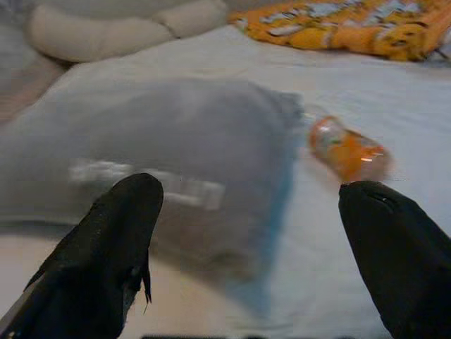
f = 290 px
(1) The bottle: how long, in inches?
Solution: 4.7
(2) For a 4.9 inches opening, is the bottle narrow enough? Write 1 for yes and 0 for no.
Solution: 1
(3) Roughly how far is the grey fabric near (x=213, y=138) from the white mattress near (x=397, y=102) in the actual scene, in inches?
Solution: 14.9
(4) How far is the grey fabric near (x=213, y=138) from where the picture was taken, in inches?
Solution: 10.8
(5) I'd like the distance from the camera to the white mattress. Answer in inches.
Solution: 19.2
